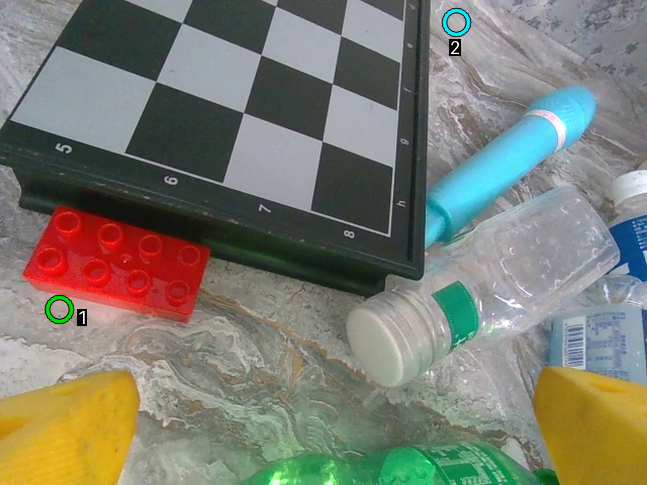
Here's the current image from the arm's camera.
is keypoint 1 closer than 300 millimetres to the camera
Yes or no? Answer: yes
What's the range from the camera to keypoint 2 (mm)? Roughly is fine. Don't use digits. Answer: three hundred fifty-seven millimetres
